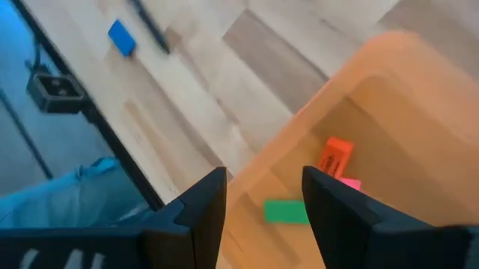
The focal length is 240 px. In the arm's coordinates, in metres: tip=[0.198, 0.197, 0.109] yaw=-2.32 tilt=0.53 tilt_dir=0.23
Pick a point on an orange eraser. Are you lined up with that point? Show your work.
Orange eraser: pixel (337, 152)
Spot straight below the gripper: (315, 147)
Gap right in the picture: about 0.020 m
Gap up in the picture: about -0.002 m
Picture right, in the arm's axes = (cos(yaw), sin(yaw)) = (cos(-2.32), sin(-2.32)) = (-0.681, -0.732)
Picture up, in the arm's axes = (-sin(yaw), cos(yaw)) = (0.732, -0.681)
Move = gap right * picture right + gap up * picture up = 0.020 * (-0.681, -0.732) + (-0.002) * (0.732, -0.681) = (-0.015, -0.013) m
New position = tip + move = (0.198, 0.197) + (-0.015, -0.013) = (0.183, 0.184) m
Distance to move = sqrt((-0.015)^2 + (-0.013)^2) = 0.01985 m
Lined up (within 0.02 m)? 0.01985 < 0.02, so yes
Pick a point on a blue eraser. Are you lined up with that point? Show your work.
Blue eraser: pixel (122, 38)
Spot straight below the gripper: (315, 147)
Gap right in the picture: about -0.230 m
Gap up in the picture: about 0.122 m
Picture right, in the arm's axes = (cos(yaw), sin(yaw)) = (cos(-2.32), sin(-2.32)) = (-0.681, -0.732)
Picture up, in the arm's axes = (-sin(yaw), cos(yaw)) = (0.732, -0.681)
Move = gap right * picture right + gap up * picture up = -0.230 * (-0.681, -0.732) + 0.122 * (0.732, -0.681) = (0.246, 0.085) m
New position = tip + move = (0.198, 0.197) + (0.246, 0.085) = (0.444, 0.282) m
Distance to move = sqrt(0.246^2 + 0.085^2) = 0.260 m
Lined up (within 0.02 m)? 0.260 >= 0.02, so no
